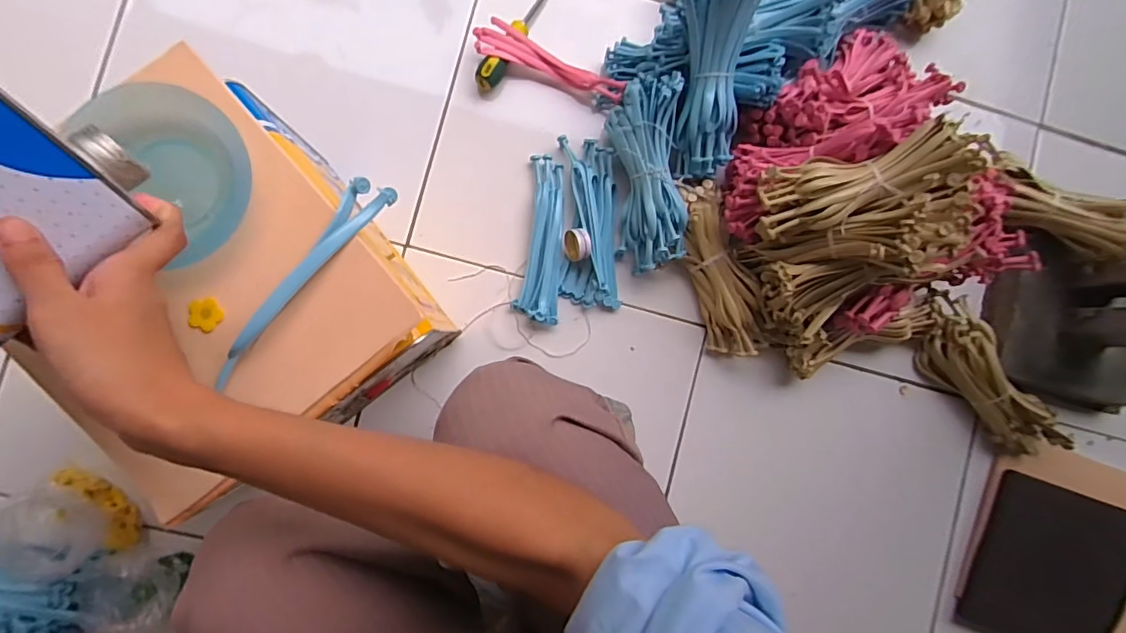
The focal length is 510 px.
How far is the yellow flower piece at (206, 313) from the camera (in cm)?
38.5
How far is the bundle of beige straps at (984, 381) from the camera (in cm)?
67.3
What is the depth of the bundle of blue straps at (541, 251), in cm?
65.0
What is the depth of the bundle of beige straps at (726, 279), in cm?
65.6
